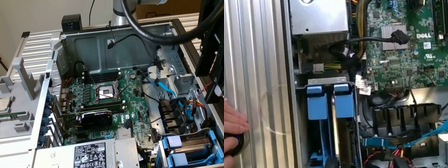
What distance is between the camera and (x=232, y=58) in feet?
1.41

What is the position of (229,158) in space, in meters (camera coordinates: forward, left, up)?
(0.378, 0.173, -0.120)

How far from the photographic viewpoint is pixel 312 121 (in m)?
0.31

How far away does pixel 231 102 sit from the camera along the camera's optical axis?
0.43 m

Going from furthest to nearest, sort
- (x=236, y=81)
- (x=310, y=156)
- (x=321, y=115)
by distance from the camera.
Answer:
(x=236, y=81) → (x=310, y=156) → (x=321, y=115)

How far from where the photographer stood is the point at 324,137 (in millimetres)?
291

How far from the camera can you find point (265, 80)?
42.9 centimetres

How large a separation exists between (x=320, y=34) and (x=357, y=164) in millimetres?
160

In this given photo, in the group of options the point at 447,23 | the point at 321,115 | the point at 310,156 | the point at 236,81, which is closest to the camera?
the point at 321,115

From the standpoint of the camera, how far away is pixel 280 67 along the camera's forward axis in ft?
1.40

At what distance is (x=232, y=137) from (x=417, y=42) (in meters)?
0.36

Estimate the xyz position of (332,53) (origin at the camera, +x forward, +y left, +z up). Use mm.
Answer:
(359, 5, 49)

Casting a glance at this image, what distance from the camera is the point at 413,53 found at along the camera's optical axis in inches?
15.45

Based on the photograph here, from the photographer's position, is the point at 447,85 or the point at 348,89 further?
the point at 447,85

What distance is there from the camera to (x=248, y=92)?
43.0 cm

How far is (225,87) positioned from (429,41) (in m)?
0.39

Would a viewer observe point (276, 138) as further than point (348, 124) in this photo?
Yes

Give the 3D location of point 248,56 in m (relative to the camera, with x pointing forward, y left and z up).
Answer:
(0.427, 0.161, 0.051)

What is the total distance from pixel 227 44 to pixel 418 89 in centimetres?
36.6

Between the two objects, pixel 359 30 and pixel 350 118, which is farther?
pixel 359 30

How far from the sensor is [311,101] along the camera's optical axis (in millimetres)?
264

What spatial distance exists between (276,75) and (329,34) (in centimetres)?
20.3

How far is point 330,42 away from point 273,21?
164 mm
